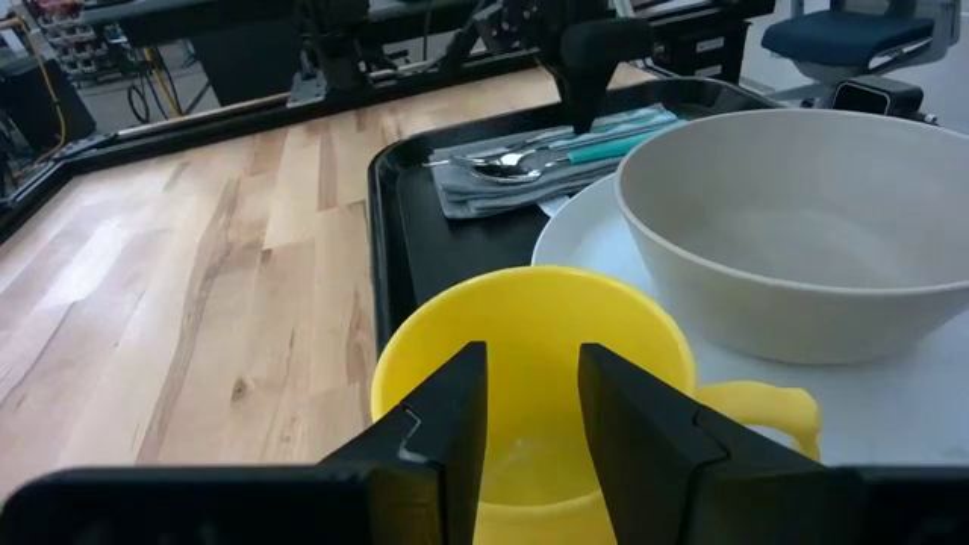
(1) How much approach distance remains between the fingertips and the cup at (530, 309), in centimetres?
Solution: Approx. 7.1 cm.
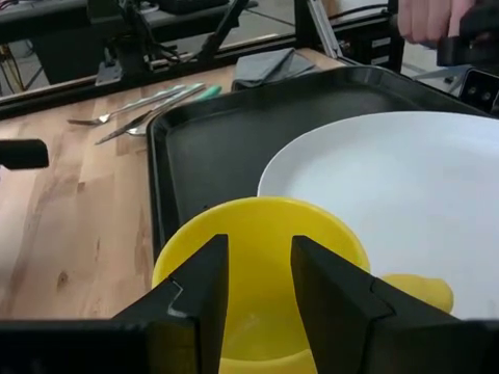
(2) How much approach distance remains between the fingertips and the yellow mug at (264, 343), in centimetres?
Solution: Approx. 6.4 cm.
